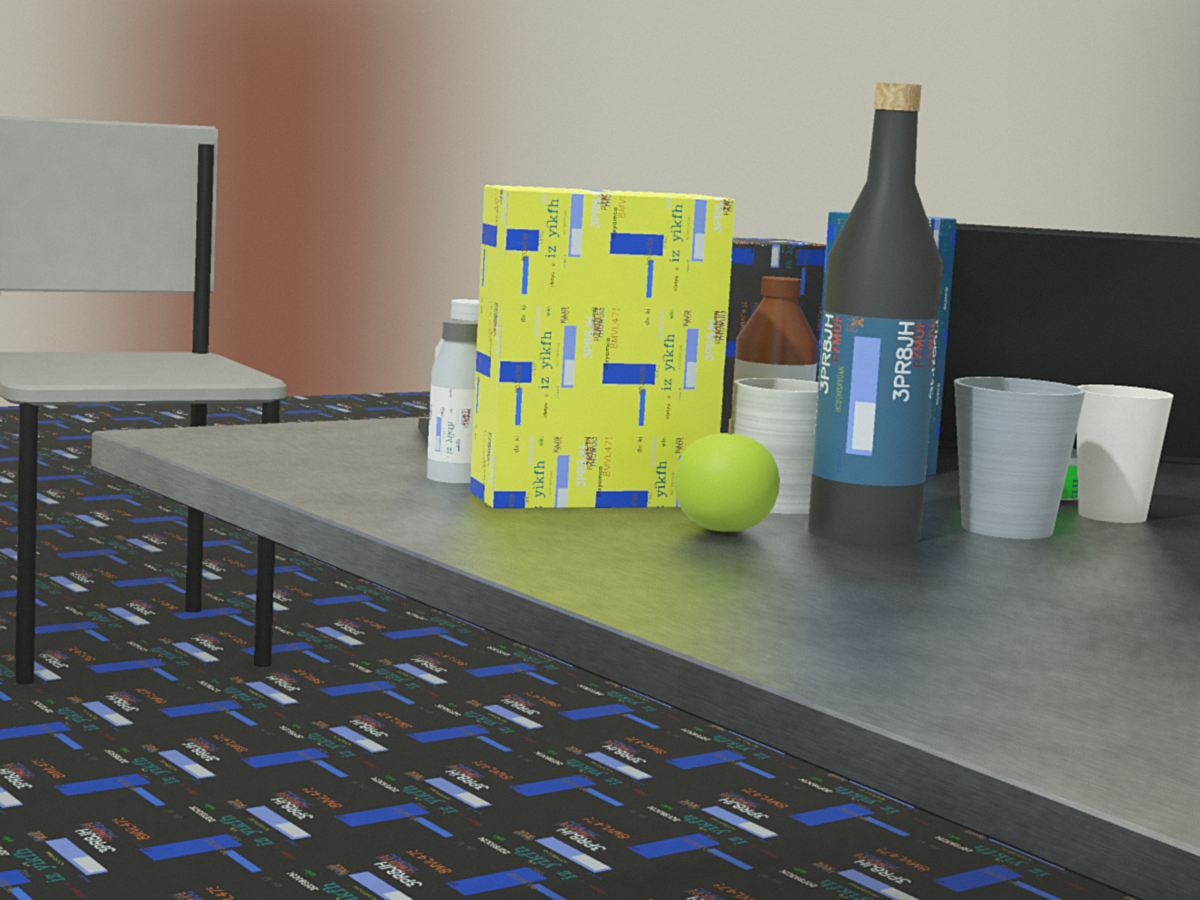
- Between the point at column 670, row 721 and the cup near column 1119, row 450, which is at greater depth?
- Between the point at column 670, row 721 and the cup near column 1119, row 450, the one lying at greater depth is the point at column 670, row 721.
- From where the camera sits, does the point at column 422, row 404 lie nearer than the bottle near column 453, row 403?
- No
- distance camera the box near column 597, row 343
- Relative to the camera, the box near column 597, row 343 sits at a depth of 1.45 m.
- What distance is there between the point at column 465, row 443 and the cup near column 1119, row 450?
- Taking depth into account, the point at column 465, row 443 and the cup near column 1119, row 450 are 0.47 m apart.
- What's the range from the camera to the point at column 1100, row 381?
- The estimated depth of the point at column 1100, row 381 from the camera is 1.79 m.
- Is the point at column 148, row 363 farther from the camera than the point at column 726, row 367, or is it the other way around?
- Of the pair the point at column 148, row 363 and the point at column 726, row 367, the one farther out is the point at column 148, row 363.
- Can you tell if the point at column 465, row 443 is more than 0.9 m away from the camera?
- Yes
